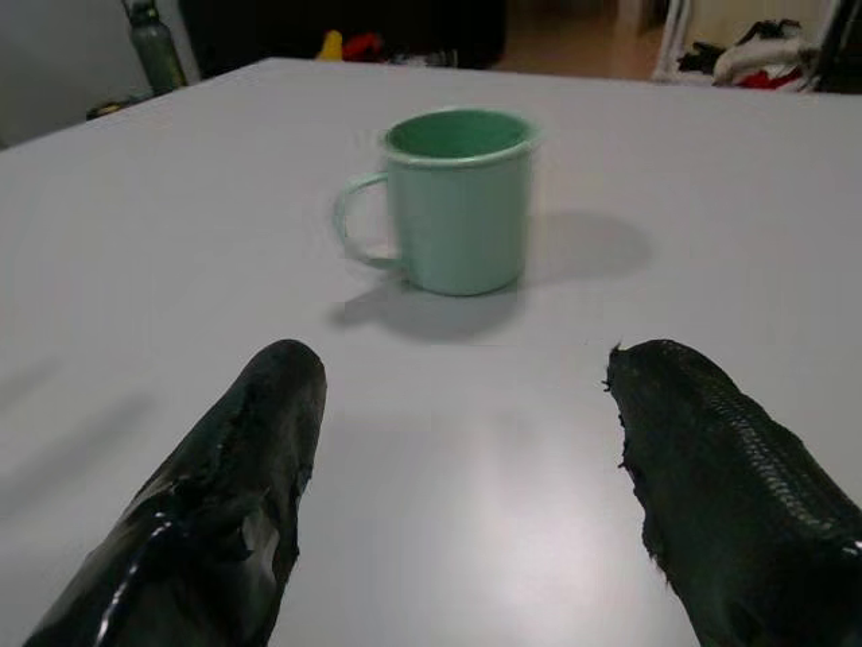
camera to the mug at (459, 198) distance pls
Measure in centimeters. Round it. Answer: 26 centimeters
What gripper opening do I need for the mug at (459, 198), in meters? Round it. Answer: 0.10 meters
